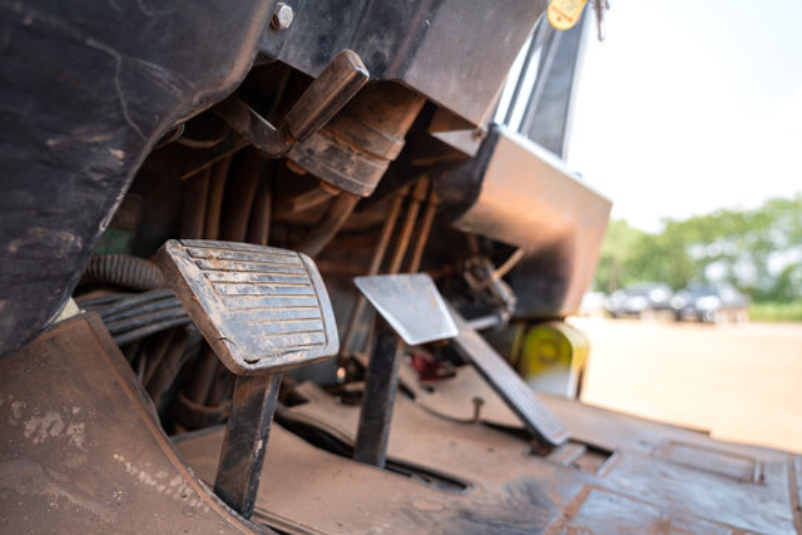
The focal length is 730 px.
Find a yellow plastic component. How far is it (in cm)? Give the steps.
Position in the image: (553, 349)
Opposite edges: (519, 358), (587, 342)
Size in pixels = √((587 − 519)² + (358 − 342)²) = 70 px
Actual size ≈ 11.5 cm
Depth = focal length × actual size ÷ size in pixels = 730 × 11.5 ÷ 70 = 119.9 cm
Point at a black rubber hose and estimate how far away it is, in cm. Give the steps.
Position in the image: (124, 272)
Opposite edges: (86, 268), (164, 277)
Size in pixels = √((164 − 86)² + (277 − 268)²) = 79 px
Actual size ≈ 6.6 cm
Depth = focal length × actual size ÷ size in pixels = 730 × 6.6 ÷ 79 = 61.0 cm
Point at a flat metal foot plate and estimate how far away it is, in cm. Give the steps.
Position in the image: (253, 303)
Opposite edges: (159, 251), (336, 349)
Size in pixels = √((336 − 159)² + (349 − 251)²) = 202 px
Actual size ≈ 13.1 cm
Depth = focal length × actual size ÷ size in pixels = 730 × 13.1 ÷ 202 = 47.3 cm
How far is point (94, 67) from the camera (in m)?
0.367
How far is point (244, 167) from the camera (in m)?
0.695
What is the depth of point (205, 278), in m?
0.459
